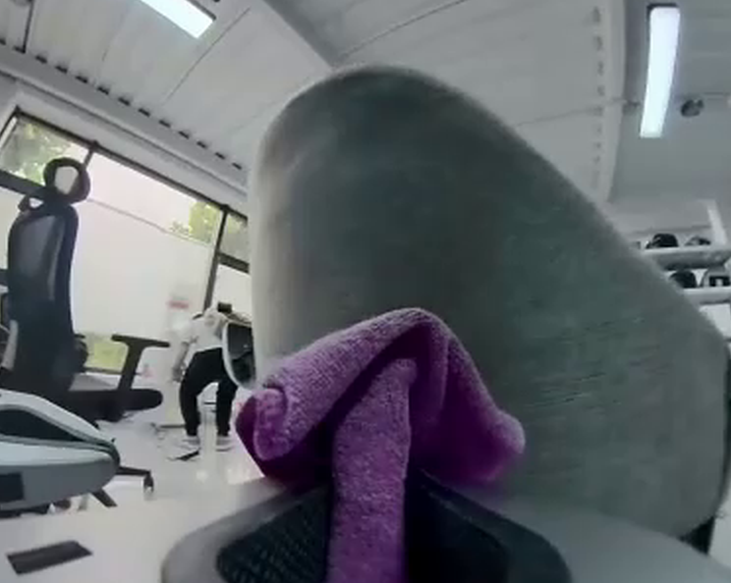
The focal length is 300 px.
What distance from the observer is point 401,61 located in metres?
2.07

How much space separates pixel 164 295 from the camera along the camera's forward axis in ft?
10.18

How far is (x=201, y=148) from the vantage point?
305.4cm

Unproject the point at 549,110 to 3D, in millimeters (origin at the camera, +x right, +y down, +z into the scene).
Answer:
(1639, -1689, 2251)

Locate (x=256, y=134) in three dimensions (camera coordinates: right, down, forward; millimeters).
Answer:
(-1158, -1686, 2933)

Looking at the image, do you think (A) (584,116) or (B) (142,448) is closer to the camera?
(B) (142,448)

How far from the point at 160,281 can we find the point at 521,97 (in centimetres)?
411.4

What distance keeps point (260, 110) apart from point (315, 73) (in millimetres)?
712

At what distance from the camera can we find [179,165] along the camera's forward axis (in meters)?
2.96

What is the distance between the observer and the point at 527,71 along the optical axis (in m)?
1.94

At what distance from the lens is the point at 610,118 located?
1.97m

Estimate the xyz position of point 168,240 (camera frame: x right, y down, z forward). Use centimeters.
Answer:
(-233.9, -64.4, 319.1)

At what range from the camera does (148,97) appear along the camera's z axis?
7.568 feet

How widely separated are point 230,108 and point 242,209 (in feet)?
4.90

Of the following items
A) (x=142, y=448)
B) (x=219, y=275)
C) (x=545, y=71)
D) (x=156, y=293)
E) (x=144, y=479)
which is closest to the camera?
(x=144, y=479)

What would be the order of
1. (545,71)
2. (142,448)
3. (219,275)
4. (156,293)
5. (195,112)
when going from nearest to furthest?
(142,448) < (545,71) < (195,112) < (156,293) < (219,275)

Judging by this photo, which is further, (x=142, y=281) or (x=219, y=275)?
(x=219, y=275)

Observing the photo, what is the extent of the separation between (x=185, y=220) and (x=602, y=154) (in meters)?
4.77

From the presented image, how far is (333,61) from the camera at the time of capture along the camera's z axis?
1.99 meters

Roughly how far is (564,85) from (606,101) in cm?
37.3

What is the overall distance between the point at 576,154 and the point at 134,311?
5.06 m

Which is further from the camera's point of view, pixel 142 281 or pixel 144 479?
pixel 142 281

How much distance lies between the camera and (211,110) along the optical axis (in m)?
2.58
